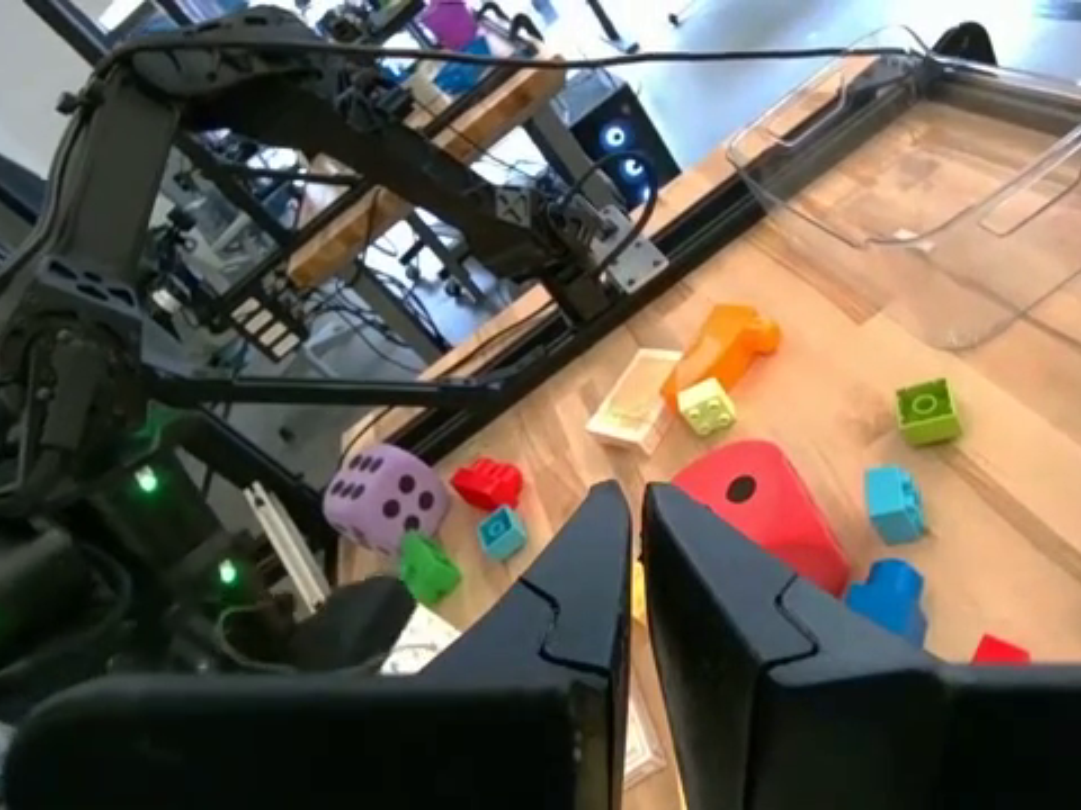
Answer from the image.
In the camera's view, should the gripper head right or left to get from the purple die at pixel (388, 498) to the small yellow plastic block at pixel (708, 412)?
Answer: right
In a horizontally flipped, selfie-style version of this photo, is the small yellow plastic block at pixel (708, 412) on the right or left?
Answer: left
